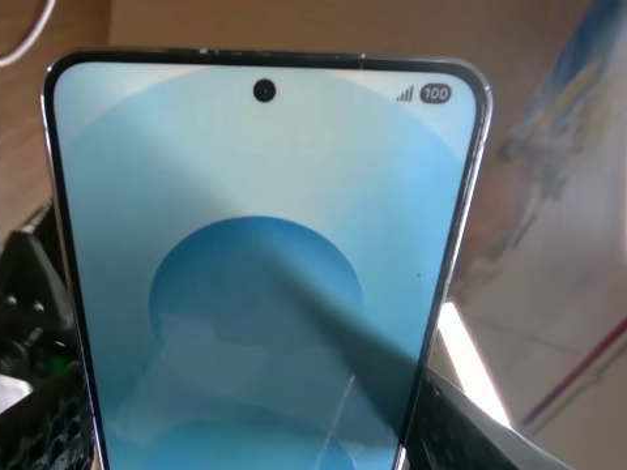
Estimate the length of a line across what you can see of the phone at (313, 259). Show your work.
True size ≈ 7.1 cm
Endpoints: (65, 259), (453, 259)
Apparent size = 453 − 65 = 388 px
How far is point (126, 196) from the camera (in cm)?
7.4
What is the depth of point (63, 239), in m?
0.078
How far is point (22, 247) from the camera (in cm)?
28.8
